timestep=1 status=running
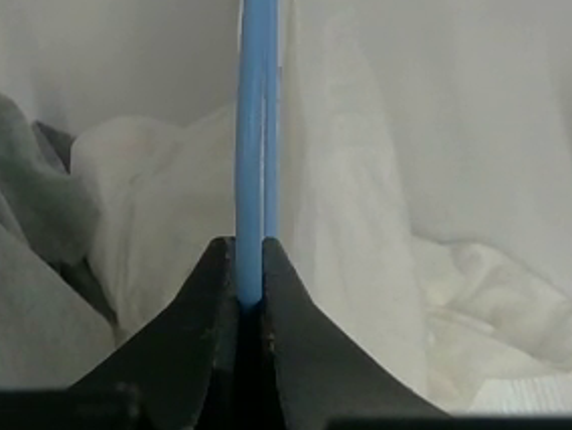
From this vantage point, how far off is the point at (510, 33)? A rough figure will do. The photo places the point at (510, 33) at a depth of 0.55 m.
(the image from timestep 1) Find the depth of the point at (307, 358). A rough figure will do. The estimated depth of the point at (307, 358) from the camera is 0.09 m.
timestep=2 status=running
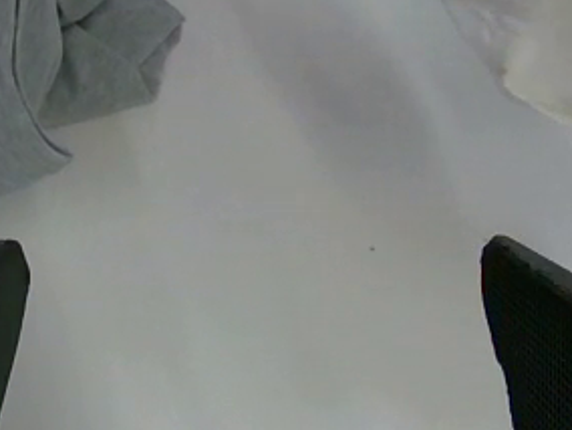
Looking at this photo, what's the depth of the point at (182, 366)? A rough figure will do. The distance between the lens and the point at (182, 366) is 0.45 m.
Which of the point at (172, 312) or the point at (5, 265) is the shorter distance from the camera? Measured from the camera, the closer of the point at (172, 312) and the point at (5, 265) is the point at (5, 265).
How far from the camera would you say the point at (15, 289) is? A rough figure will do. The distance between the lens and the point at (15, 289) is 0.14 m.
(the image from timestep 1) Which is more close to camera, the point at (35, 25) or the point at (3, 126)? Of the point at (35, 25) and the point at (3, 126), the shallower in depth is the point at (3, 126).
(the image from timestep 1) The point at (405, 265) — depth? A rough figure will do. The point at (405, 265) sits 0.46 m from the camera.
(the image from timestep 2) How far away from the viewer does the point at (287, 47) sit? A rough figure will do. The photo places the point at (287, 47) at a depth of 0.55 m.
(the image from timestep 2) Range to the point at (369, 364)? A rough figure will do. The point at (369, 364) sits 0.47 m from the camera.
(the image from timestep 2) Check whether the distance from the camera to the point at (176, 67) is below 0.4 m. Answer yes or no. no
